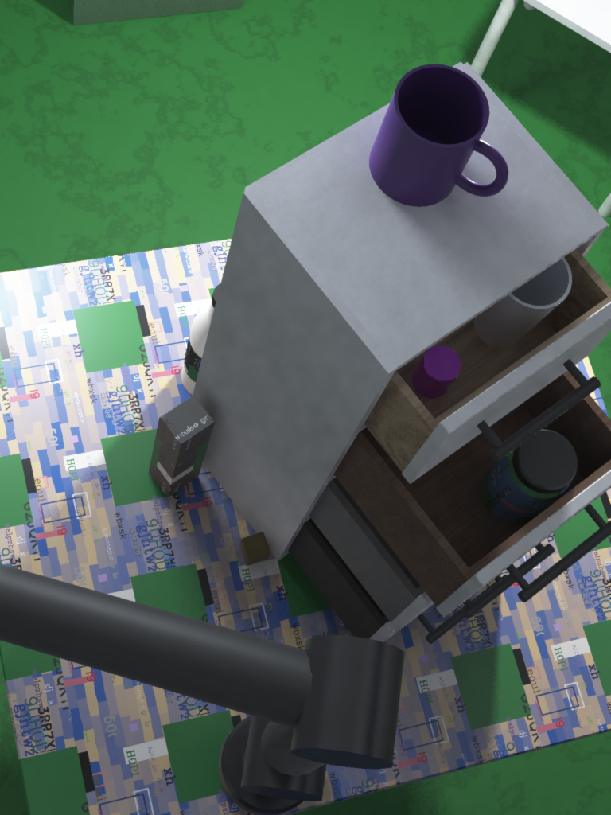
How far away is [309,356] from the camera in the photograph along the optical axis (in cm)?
117.1

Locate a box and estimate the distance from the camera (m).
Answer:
(180, 445), 1.428 m

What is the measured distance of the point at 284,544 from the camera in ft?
5.033

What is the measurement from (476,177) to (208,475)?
610 millimetres

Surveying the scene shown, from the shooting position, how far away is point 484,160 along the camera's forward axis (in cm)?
115.1

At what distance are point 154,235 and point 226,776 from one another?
1404 millimetres

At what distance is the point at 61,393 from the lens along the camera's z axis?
1.622m

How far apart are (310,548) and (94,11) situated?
1634 mm

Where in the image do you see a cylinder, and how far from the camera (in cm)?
(436, 372), 117.8 cm

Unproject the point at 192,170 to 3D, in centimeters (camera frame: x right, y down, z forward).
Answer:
(-23.0, -48.0, 269.9)

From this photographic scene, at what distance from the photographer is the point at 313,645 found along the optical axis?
109.0 cm

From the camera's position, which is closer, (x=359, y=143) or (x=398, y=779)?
(x=359, y=143)

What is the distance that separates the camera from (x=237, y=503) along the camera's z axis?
5.240 ft

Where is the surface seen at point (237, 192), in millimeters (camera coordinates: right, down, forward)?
(-138, -436, 2699)

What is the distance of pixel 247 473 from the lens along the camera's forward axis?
1502 millimetres

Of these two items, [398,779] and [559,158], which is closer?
[398,779]

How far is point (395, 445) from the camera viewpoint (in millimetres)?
1166

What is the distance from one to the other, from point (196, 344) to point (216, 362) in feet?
0.494

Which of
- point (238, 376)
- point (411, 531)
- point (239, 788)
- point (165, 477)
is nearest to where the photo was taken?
point (411, 531)
